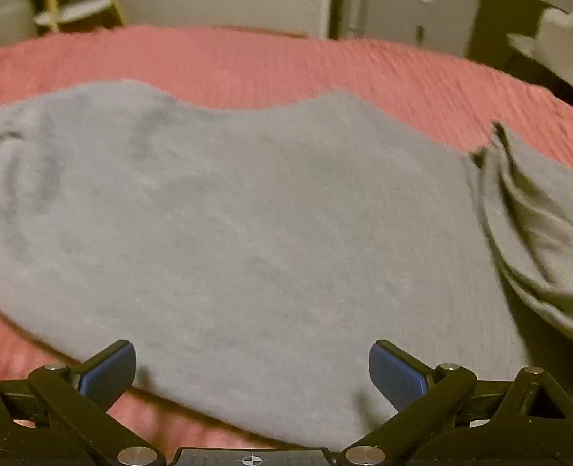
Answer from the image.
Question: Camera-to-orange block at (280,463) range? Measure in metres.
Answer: There isn't an orange block in this view.

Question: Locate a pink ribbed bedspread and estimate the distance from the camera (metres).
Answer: (302,59), 0.441 m

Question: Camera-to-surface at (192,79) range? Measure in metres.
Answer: Approximately 0.386 m.

